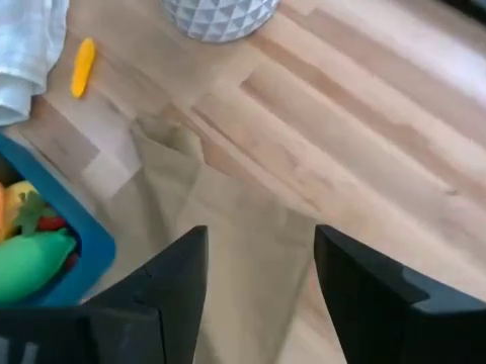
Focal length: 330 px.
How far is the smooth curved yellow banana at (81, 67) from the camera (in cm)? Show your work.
True size ≈ 6.3 cm
Opposite edges: (73, 95), (91, 38)
Size in pixels = √((91 − 73)² + (95 − 38)²) = 60 px
Distance from the camera = focal length × true size / size in pixels = 330 × 6.3 / 60 = 34.6 cm
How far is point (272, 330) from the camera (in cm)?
26.9
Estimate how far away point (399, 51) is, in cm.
30.9
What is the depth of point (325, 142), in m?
0.299
